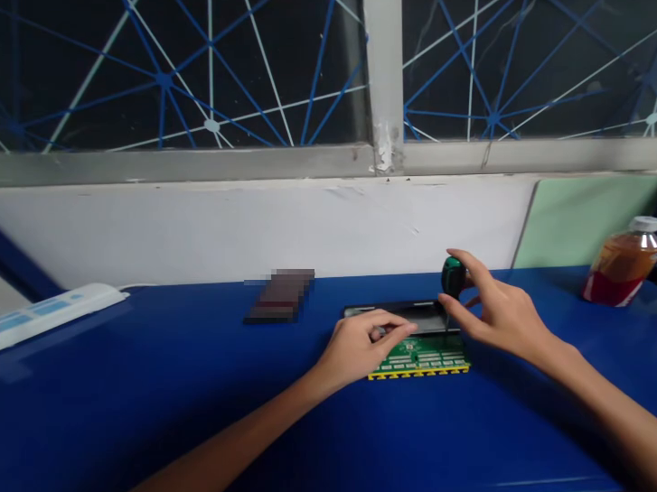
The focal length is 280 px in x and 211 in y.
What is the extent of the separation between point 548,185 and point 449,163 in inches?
7.25

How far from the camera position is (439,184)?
1.383 feet

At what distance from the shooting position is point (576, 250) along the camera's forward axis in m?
0.441

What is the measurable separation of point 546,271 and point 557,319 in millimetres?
125

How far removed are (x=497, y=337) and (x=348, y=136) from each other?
46.0 cm

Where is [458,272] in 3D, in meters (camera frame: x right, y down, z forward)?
(0.133, 0.035, 0.262)

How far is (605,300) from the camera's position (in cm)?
33.5

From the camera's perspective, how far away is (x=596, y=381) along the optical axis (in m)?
0.188

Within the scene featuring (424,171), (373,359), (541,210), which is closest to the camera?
(373,359)

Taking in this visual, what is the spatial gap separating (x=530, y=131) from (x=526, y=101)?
67 millimetres

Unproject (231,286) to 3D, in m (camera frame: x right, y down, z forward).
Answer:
(-0.169, 0.098, 0.562)

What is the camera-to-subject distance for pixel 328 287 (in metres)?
0.521

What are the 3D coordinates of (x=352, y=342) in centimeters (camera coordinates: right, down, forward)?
(2.6, 13.0, 28.1)

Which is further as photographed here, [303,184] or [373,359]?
[303,184]

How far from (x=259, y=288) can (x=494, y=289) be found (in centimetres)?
40.7

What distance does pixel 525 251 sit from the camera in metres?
0.468

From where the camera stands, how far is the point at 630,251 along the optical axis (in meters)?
0.297

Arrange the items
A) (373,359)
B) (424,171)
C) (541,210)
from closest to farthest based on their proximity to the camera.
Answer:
(373,359) → (541,210) → (424,171)

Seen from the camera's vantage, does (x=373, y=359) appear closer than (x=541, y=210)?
Yes

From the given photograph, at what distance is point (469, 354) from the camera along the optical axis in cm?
30.5

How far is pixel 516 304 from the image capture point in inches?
8.92

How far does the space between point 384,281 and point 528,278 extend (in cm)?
28.5

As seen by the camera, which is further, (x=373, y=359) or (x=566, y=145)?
(x=566, y=145)
